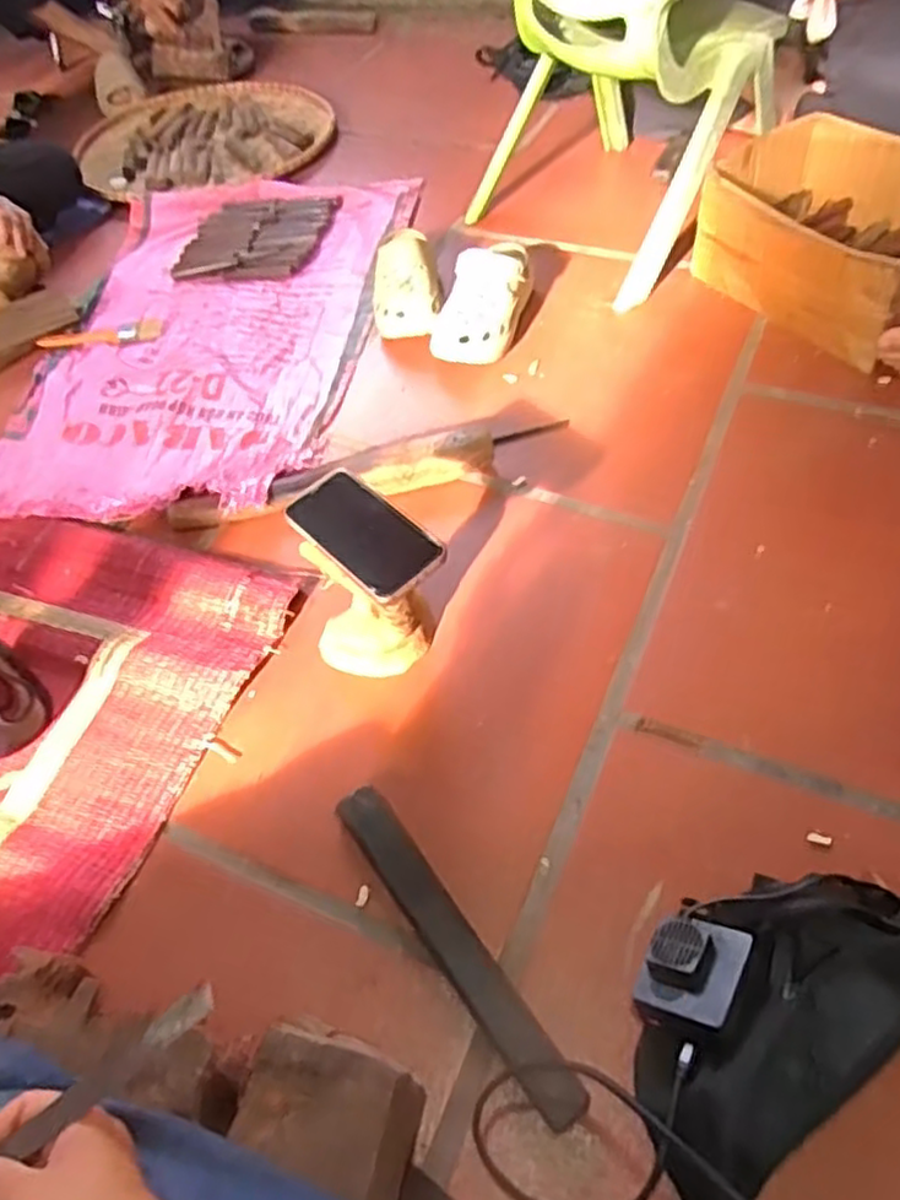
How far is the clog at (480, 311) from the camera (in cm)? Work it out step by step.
Opposite edges: (504, 241), (461, 364)
Physical size ≈ 18.1 cm
Apparent size = √((504 − 461)² + (364 − 241)²) = 130 px
Focal length ≈ 810 px
Depth = focal length × physical size / apparent size = 810 × 18.1 / 130 = 112.8 cm
